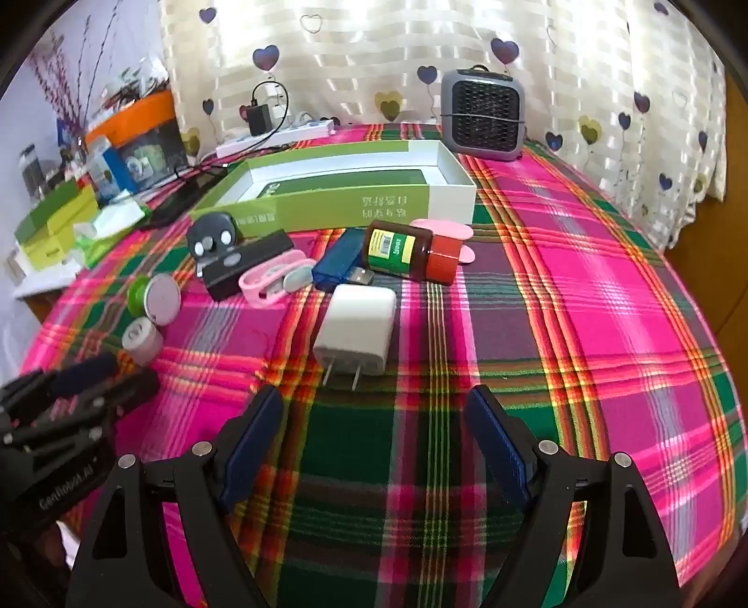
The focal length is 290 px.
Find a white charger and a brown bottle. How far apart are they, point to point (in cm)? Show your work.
White charger: at (356, 331), depth: about 13.0 cm
Brown bottle: at (409, 251), depth: about 15.6 cm
Difference across the image: about 5.0 cm
Depth difference = 15.6 - 13.0 = 2.6 cm
Straight-line distance = sqrt(difference across the image^2 + depth difference^2) = sqrt(5.0^2 + 2.6^2) = 5.6 cm
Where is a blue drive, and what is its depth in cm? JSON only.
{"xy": [338, 265], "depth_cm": 16.9}
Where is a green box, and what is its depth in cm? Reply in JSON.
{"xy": [327, 206], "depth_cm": 20.6}
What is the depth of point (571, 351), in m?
0.130
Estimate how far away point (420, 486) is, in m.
0.096
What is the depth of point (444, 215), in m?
0.209
